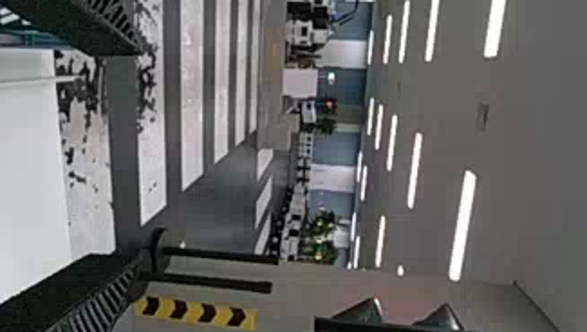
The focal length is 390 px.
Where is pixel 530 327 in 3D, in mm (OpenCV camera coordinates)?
(1493, 1022, 2537)

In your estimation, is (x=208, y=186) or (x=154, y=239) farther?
(x=208, y=186)

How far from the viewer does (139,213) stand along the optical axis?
8.247ft

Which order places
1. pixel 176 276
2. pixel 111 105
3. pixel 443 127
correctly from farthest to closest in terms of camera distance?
pixel 443 127 > pixel 176 276 > pixel 111 105

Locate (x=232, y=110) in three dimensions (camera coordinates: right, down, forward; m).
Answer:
(-0.756, -0.679, 4.773)

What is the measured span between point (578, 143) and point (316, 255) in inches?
331.57

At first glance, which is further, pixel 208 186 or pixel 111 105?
pixel 208 186

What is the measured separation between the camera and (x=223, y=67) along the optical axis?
13.729 ft

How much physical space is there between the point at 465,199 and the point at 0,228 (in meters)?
4.298

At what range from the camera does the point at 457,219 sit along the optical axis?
4414mm

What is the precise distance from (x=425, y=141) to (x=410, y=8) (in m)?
3.232

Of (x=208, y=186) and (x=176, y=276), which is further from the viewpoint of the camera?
(x=208, y=186)

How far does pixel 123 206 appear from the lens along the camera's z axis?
230.8 centimetres

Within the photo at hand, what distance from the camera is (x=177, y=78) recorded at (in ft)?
9.692

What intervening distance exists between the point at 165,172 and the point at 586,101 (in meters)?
2.797

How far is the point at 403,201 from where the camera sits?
23.721 ft

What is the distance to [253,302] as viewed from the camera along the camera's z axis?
263.0 centimetres

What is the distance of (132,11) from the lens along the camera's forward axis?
7.158 ft

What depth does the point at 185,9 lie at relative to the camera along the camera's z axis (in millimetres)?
2968

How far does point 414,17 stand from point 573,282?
19.742 feet

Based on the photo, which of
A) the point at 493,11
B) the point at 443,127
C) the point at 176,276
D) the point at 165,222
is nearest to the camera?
the point at 176,276

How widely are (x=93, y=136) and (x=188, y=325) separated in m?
1.387

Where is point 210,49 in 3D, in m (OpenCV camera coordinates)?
(-0.799, -1.121, 3.703)
